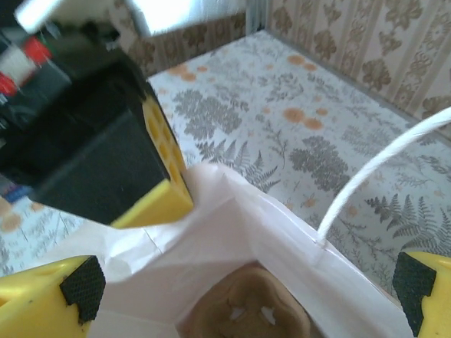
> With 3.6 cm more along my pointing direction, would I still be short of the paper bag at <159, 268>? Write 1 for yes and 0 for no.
1
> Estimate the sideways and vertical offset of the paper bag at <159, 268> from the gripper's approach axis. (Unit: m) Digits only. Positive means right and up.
(-0.055, -0.073)
